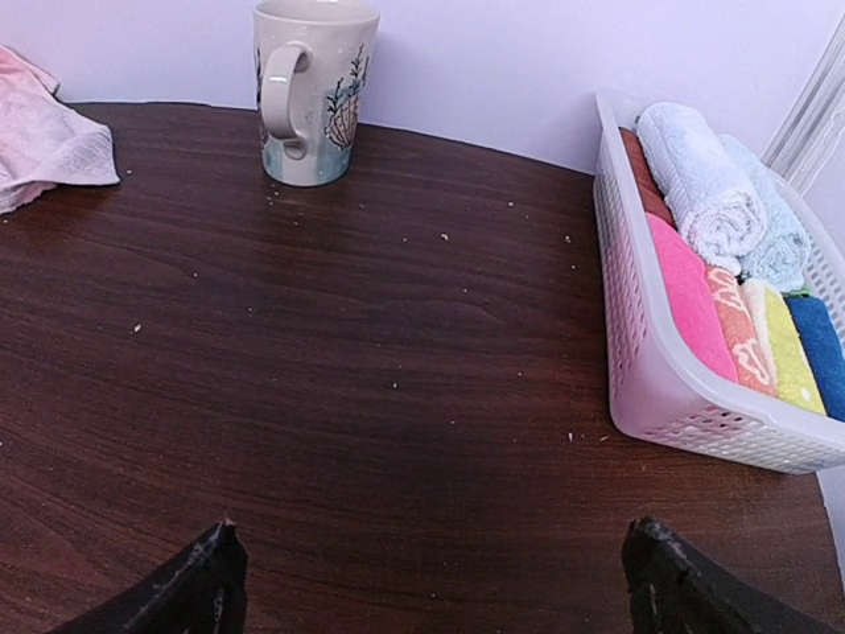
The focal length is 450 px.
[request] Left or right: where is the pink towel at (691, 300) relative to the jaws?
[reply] right
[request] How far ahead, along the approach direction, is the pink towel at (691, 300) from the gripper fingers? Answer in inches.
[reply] 5.9 in
